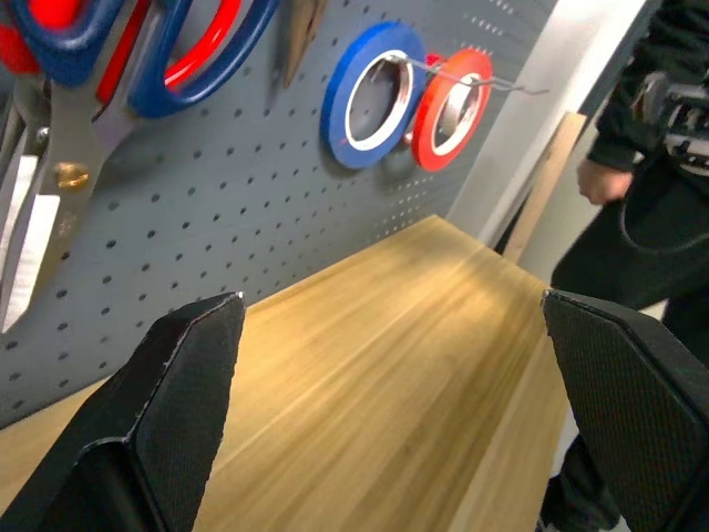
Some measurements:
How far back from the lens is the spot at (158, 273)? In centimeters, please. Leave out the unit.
27.4
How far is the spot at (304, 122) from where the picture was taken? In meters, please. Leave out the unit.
0.300
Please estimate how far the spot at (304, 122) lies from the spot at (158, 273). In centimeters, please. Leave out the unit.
13.9
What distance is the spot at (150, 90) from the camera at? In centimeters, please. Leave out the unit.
13.4
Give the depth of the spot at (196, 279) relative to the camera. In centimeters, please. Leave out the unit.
30.9
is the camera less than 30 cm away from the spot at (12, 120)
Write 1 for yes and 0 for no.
1
